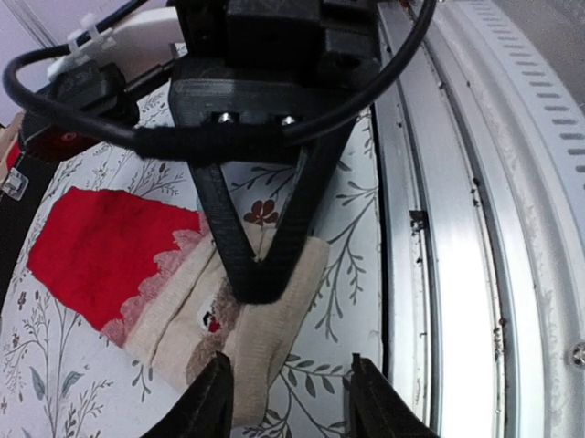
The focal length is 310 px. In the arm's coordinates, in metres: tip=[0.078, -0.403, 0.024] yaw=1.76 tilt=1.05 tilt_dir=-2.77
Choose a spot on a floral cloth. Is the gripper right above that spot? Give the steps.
Floral cloth: at (69, 385)
Going straight down, the gripper lands at: (304, 375)
Gap right in the picture ≈ -0.143 m
Gap up in the picture ≈ -0.020 m
Picture right, in the arm's axes = (cos(yaw), sin(yaw)) = (cos(1.76), sin(1.76)) = (-0.188, 0.982)
Picture up, in the arm's axes = (-sin(yaw), cos(yaw)) = (-0.982, -0.188)
Move = gap right · picture right + gap up · picture up = -0.143 · (-0.188, 0.982) + (-0.020) · (-0.982, -0.188) = (0.047, -0.137) m
Goal = tip + move = (0.078, -0.403) + (0.047, -0.137) = (0.125, -0.540) m
Distance to move = √(0.047² + (-0.137)²) = 0.145 m
Lined up (within 0.02 m)? 0.145 ≥ 0.02, so no
